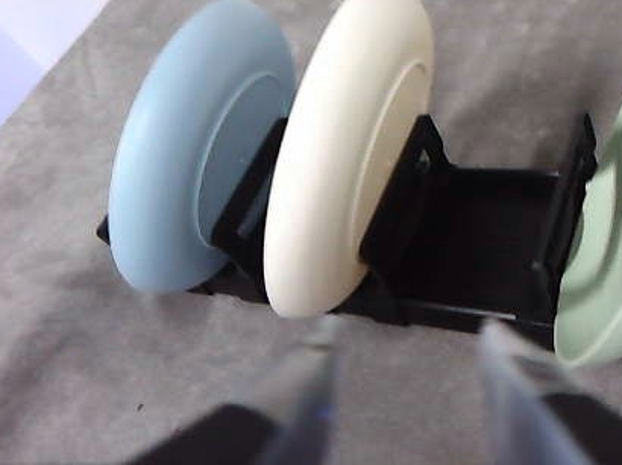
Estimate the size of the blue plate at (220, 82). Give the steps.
Physical size ≈ 19.0 cm
Edge pixels: (135, 287), (253, 5)
Size in pixels = √((253 − 135)² + (287 − 5)²) = 306 px
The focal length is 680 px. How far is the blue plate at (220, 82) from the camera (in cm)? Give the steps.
Depth = focal length × physical size / size in pixels = 680 × 19.0 / 306 = 42.2 cm
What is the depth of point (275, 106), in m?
0.470
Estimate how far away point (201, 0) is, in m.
0.856
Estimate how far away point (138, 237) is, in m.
0.392
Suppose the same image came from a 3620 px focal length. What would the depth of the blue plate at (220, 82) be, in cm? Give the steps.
Depth = focal length × physical size / size in pixels = 3620 × 19.0 / 306 = 224.8 cm
